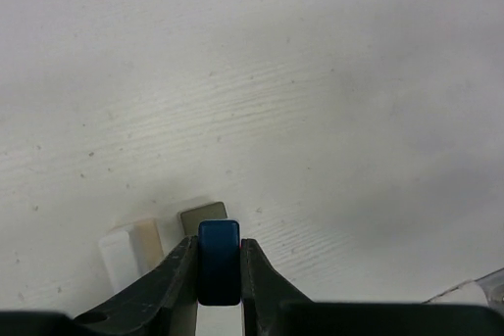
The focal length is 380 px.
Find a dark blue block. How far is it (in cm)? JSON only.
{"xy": [219, 234], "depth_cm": 14.2}
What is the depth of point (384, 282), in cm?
30.2
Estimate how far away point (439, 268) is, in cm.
31.3
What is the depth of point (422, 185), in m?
0.31
